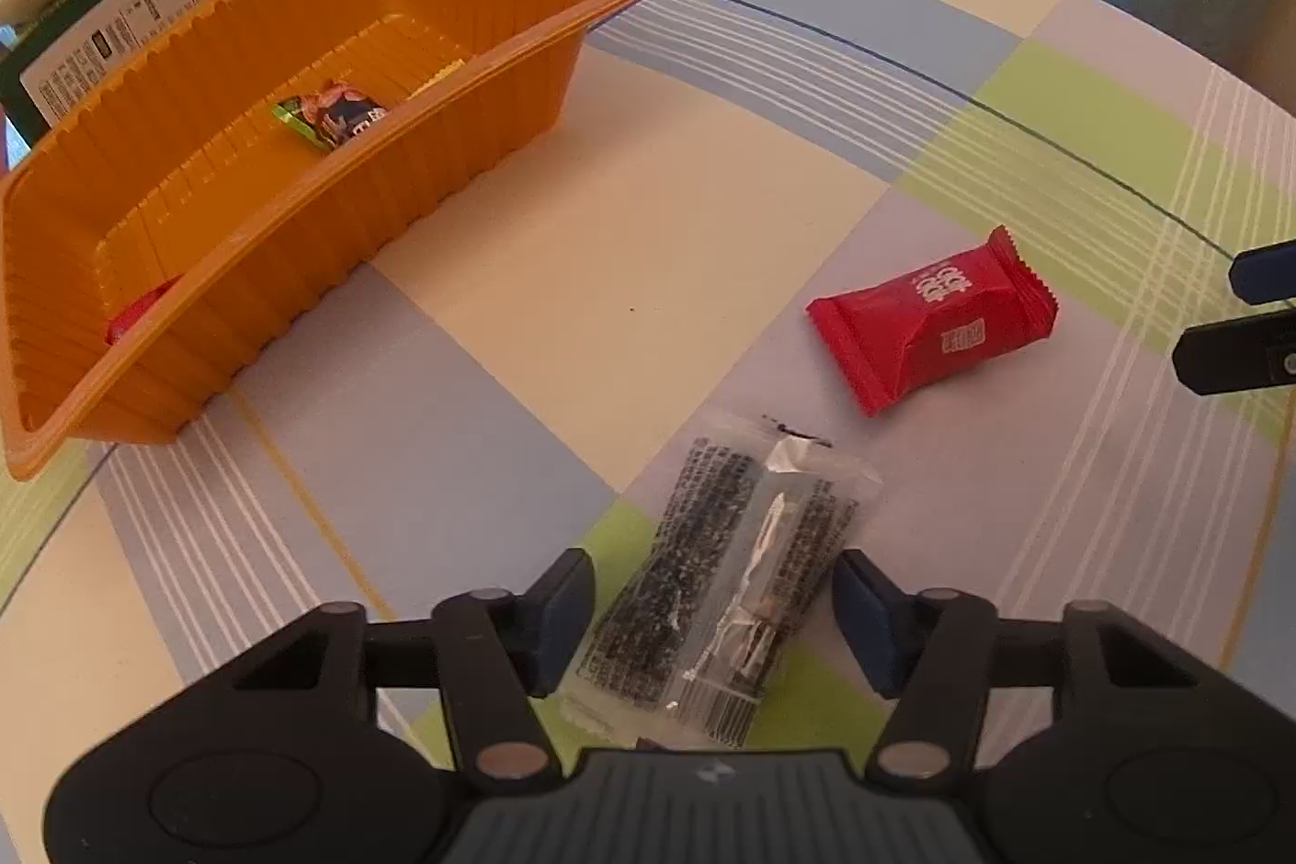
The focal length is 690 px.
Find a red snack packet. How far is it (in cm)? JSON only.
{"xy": [933, 317], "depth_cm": 17.3}
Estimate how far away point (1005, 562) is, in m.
0.167
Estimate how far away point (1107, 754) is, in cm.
5.5
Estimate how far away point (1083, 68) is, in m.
0.275
